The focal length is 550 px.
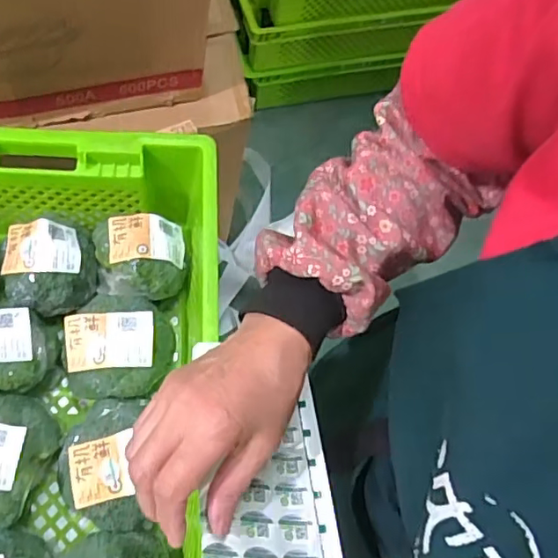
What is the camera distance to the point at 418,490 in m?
0.30

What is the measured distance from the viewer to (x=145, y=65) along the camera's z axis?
0.77m

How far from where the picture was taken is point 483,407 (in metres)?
0.26

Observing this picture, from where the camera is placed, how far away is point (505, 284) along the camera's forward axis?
25.5cm

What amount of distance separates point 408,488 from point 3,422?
0.40 m

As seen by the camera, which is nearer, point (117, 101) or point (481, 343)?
point (481, 343)

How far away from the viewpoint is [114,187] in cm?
62.5

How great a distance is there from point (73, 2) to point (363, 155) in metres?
0.47

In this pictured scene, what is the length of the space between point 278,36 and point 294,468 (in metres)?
1.10

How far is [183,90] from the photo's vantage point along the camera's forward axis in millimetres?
834

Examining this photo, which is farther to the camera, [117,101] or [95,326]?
[117,101]

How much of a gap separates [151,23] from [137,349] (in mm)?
437

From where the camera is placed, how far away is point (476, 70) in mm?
312

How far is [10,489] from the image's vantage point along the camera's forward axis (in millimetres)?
496

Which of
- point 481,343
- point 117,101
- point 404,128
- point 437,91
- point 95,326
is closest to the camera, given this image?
point 481,343

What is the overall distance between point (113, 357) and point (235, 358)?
0.921ft

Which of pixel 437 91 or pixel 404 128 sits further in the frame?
pixel 404 128

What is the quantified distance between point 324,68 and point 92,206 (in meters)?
0.94

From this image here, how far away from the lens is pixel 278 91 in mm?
1427

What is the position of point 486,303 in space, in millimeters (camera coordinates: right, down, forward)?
(87, 10, 262)

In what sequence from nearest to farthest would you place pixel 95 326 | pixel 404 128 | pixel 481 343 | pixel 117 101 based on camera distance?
pixel 481 343 < pixel 404 128 < pixel 95 326 < pixel 117 101

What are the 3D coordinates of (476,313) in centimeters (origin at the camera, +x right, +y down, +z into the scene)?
(8.4, 1.5, 26.5)

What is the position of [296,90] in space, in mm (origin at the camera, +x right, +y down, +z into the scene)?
(27, -496, 1450)
